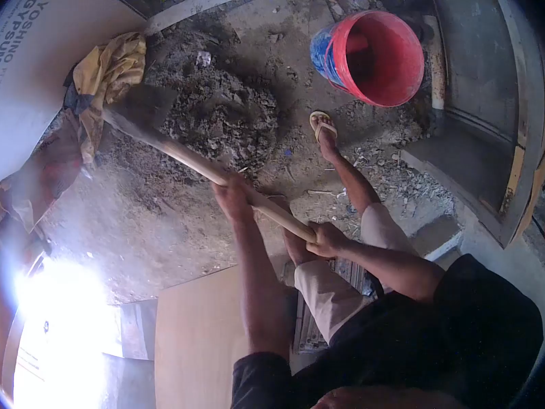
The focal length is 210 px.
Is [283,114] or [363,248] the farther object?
[283,114]

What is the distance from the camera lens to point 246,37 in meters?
0.651

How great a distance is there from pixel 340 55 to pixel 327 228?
45.6cm

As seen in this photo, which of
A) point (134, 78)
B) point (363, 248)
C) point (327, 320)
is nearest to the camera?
point (363, 248)

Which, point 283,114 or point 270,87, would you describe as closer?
point 270,87

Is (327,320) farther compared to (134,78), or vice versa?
(134,78)

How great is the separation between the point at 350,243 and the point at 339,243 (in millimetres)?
30

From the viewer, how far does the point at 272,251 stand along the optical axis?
1.337 meters

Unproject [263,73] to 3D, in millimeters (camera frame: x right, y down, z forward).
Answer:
(-30, -550, 756)

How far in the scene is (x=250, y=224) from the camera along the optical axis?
0.443 metres

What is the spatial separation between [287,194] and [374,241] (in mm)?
587

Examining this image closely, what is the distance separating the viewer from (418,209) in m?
1.339

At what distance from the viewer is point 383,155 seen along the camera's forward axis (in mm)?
1058

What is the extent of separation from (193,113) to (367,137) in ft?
2.807

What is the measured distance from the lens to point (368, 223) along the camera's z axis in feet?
2.156

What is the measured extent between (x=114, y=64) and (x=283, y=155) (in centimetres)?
90.4

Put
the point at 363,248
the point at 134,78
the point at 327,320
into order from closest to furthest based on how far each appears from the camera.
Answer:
the point at 363,248 → the point at 327,320 → the point at 134,78

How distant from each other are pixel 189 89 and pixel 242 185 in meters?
0.600

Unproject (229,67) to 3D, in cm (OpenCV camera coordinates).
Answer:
(-16.9, -56.2, 71.1)

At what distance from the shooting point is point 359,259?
17.79 inches

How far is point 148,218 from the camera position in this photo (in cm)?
108.8

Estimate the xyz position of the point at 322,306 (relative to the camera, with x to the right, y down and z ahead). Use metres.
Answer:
(0.166, 0.331, 0.612)

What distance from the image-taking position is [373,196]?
73.8cm
